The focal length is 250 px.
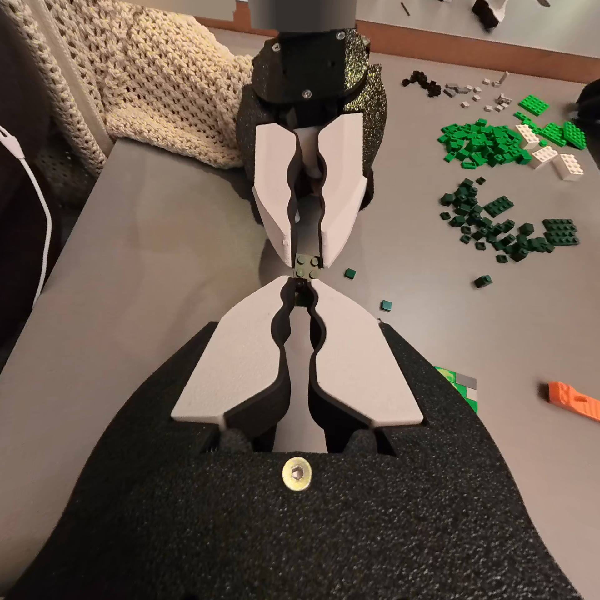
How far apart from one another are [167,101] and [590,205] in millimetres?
479

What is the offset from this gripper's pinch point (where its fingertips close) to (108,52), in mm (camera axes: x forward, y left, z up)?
(87, 175, 217)

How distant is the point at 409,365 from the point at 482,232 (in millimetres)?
239

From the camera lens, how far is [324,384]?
0.072 meters

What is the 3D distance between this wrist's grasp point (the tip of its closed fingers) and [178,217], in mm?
159

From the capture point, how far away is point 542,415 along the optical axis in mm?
195

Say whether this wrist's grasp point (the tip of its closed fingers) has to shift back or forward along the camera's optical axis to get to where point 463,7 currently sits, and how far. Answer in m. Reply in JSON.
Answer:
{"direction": "forward", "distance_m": 0.249}

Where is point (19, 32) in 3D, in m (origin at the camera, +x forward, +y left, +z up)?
(0.176, 0.197, 0.187)

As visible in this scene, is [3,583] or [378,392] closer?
[378,392]

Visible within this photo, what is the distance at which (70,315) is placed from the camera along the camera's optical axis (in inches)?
7.51

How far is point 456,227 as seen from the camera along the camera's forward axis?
26.0 cm

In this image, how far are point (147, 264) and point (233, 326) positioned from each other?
16.4cm

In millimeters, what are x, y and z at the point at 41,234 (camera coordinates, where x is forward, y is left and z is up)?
(203, 209, 53)

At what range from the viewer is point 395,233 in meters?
0.250

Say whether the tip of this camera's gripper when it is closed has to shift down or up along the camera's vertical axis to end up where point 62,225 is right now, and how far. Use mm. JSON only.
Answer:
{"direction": "up", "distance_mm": 59}

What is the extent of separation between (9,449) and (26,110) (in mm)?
218

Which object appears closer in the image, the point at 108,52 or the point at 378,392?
the point at 378,392

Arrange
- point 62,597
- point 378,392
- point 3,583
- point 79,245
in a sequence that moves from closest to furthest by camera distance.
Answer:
point 62,597 → point 378,392 → point 3,583 → point 79,245

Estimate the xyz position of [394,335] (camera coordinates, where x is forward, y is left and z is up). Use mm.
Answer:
(90, -33, -13)

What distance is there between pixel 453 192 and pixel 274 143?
22.4 cm

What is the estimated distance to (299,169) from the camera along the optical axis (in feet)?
0.542

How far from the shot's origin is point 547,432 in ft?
0.624

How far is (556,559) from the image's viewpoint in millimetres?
160

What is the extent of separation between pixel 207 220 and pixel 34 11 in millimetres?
176

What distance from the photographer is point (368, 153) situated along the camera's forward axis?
14.5 centimetres

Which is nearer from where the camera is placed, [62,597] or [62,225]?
[62,597]

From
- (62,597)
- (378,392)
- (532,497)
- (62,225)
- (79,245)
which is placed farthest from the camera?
(62,225)
